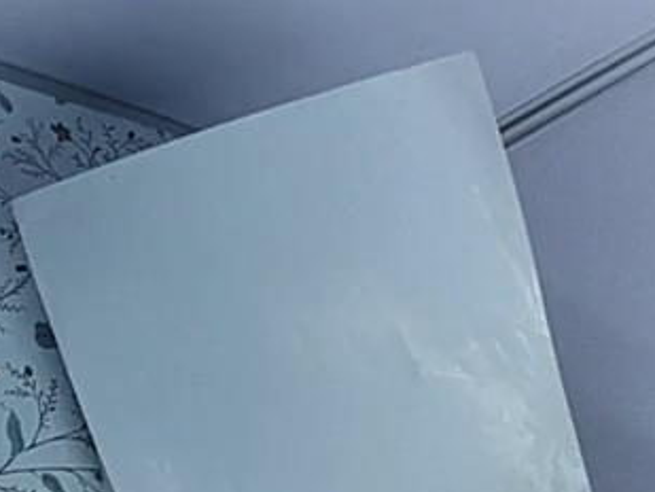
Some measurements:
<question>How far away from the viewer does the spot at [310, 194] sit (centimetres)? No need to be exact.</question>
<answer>41cm</answer>
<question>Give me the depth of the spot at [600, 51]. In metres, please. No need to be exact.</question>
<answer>0.82m</answer>
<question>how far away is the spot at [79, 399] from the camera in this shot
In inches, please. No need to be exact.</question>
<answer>16in</answer>
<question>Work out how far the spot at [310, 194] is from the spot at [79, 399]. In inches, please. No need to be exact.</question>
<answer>7in</answer>
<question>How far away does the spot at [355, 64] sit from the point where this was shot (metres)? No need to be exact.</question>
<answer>0.69m</answer>
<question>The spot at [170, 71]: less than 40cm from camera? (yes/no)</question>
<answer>no</answer>
